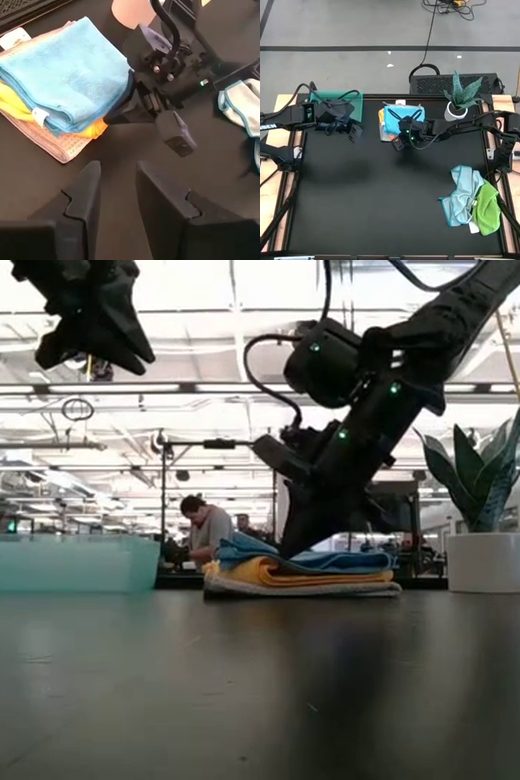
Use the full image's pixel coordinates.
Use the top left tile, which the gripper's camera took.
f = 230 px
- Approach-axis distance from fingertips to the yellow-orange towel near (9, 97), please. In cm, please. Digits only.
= 22
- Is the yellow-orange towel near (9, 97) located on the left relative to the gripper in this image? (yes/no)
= Yes.
